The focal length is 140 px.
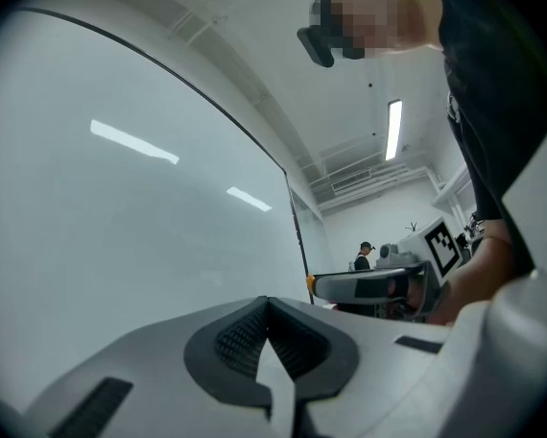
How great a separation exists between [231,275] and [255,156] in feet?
1.17

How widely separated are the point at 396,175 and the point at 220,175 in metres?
3.98

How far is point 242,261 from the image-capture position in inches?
9.15

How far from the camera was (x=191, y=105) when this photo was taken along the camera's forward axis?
242mm

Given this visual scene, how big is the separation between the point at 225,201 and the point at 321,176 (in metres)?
3.65

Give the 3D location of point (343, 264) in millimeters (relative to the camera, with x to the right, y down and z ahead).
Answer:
(1726, 1111, 3296)

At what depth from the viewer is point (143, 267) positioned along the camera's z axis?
10.8 centimetres

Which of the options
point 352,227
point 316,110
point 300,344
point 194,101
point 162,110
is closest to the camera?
point 300,344

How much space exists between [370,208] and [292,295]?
3.86 metres

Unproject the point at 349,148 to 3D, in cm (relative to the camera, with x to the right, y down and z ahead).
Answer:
(157.8, -146.4, 266.7)

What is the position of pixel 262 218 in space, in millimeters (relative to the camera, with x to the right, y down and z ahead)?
(-26, -1, 337)

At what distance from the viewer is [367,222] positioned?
3281 mm

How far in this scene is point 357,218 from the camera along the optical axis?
3.43 meters

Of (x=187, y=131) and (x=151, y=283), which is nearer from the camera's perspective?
(x=151, y=283)

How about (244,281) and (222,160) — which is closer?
(244,281)

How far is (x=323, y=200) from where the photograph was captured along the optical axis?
3812mm

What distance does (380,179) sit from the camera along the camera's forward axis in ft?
9.61

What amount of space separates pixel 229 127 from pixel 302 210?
216.2 cm

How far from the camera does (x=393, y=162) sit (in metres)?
2.79

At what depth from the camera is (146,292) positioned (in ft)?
0.33

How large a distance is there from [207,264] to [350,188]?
3.69 meters

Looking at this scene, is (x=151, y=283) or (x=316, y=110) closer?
(x=151, y=283)

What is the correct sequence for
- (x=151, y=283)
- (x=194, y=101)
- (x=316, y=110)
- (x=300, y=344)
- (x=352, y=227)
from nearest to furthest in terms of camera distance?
(x=300, y=344) → (x=151, y=283) → (x=194, y=101) → (x=316, y=110) → (x=352, y=227)
